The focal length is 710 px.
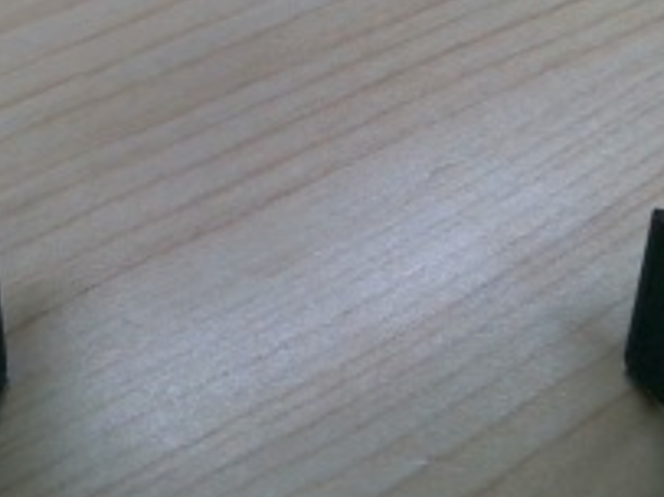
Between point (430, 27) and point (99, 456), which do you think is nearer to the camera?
point (99, 456)

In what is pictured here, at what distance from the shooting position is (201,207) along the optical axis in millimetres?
109

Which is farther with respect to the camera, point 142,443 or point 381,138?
point 381,138

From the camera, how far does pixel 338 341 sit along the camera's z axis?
103mm

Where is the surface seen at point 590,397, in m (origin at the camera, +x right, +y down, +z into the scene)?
(0.035, 0.020, 0.104)

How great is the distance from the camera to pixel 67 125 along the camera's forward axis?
11.2cm

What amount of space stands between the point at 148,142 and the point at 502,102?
0.195ft

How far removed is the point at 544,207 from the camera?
0.12 m

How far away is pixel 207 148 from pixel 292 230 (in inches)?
0.78

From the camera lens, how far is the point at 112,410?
0.313 feet

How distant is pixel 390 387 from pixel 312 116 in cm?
4.6

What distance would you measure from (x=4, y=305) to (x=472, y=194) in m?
0.07

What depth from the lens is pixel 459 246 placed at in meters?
0.11

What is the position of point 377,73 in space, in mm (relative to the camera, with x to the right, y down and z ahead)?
(8, -30, 123)

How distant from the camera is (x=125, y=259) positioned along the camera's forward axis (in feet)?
0.34

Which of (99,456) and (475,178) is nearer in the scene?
(99,456)

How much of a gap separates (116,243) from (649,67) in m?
0.10

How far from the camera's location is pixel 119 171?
110 mm

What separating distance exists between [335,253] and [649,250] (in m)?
0.04

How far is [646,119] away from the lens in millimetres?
124

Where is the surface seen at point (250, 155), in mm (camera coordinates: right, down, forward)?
(-13, -15, 114)
